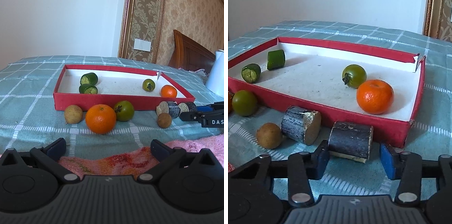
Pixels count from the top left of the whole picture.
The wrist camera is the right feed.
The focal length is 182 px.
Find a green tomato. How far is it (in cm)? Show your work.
Location: (354, 76)
Edges: (344, 83), (362, 67)
Span in pixels = √((362 − 344)² + (83 − 67)²) = 24 px
Physical span ≈ 3.4 cm
Depth = focal length × physical span / span in pixels = 182 × 3.4 / 24 = 25.8 cm
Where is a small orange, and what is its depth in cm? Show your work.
Location: (375, 96)
Edges: (356, 97), (393, 97)
Span in pixels = 393 − 356 = 37 px
Physical span ≈ 4.3 cm
Depth = focal length × physical span / span in pixels = 182 × 4.3 / 37 = 21.2 cm
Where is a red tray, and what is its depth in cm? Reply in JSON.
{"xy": [318, 107], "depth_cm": 17.2}
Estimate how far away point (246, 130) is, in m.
0.180
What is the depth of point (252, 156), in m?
0.152
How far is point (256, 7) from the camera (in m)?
0.853
